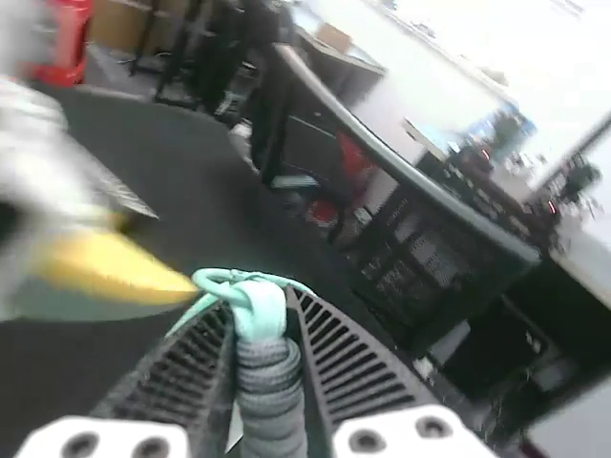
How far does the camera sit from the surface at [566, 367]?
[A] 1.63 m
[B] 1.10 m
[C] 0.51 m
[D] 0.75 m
A
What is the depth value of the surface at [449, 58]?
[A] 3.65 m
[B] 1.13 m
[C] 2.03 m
C
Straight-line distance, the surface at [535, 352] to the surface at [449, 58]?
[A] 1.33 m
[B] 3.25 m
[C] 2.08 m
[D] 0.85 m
A
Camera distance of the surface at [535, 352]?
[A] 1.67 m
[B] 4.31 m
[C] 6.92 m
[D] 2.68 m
A
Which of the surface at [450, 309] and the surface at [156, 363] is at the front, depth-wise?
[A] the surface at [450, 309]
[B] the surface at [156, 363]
B
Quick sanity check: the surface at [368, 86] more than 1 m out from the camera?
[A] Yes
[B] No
A
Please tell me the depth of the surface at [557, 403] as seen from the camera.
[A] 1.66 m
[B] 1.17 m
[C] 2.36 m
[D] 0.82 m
A
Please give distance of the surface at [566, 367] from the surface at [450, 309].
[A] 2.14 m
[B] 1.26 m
B
